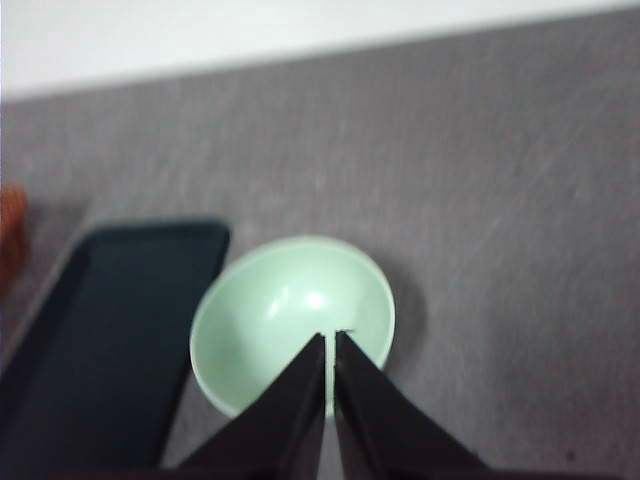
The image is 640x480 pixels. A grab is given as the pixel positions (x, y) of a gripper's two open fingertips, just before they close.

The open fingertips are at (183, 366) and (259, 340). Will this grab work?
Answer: Yes

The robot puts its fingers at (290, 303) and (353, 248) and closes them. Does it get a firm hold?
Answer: Yes

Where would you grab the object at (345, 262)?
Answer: [[331, 326], [427, 315]]

